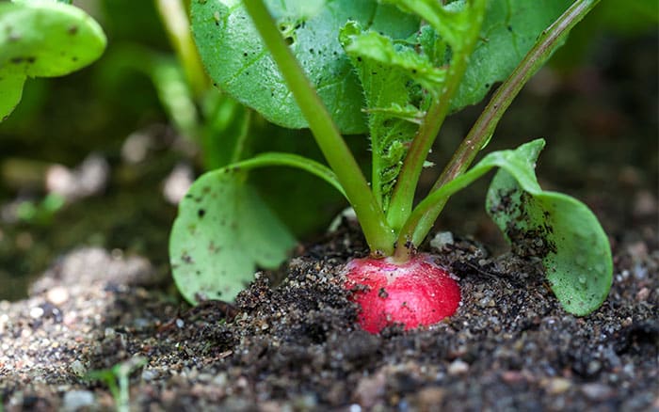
Compute the depth of the red radish root in camera coordinates. I need it in centimeters. Just the number. -> 24.8
How far is it from the red radish root seen at <401, 292> over to the broad green leaf seen at <540, 226> in centimeters? Just the number. -> 3.5
